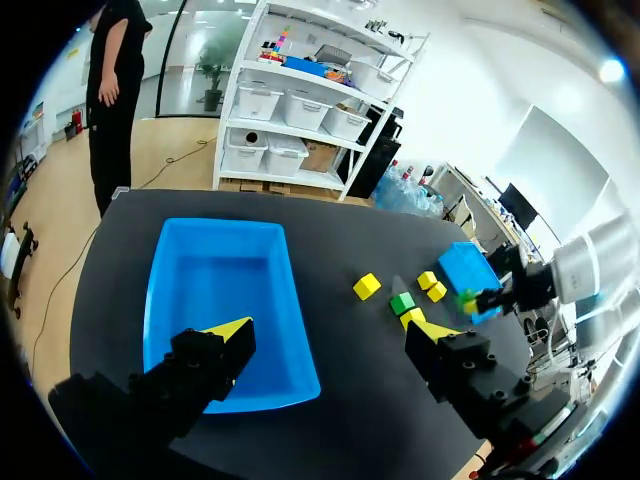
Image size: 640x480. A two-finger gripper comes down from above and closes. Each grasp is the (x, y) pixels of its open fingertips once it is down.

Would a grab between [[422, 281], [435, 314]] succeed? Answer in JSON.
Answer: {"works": false, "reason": "finger_hits_object"}

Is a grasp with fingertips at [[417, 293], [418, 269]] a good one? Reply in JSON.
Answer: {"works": false, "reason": "slips"}

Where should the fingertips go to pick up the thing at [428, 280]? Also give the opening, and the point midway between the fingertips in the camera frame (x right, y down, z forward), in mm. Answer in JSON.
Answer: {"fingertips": [[416, 275], [437, 303]], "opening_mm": 82, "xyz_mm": [219, 101, 430]}

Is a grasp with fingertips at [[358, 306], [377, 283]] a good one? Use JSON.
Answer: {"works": true}

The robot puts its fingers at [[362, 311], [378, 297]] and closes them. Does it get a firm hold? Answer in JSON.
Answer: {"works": false, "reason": "slips"}

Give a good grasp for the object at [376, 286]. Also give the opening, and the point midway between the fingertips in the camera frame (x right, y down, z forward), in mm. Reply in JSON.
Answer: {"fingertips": [[349, 285], [377, 292]], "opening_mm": 57, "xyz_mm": [60, 78, 359]}

